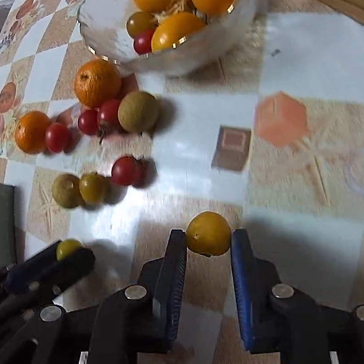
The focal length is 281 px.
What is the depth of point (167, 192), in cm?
17.0
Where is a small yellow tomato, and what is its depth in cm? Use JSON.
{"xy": [208, 233], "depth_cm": 12.1}
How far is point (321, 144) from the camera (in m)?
0.140
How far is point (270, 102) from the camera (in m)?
0.154
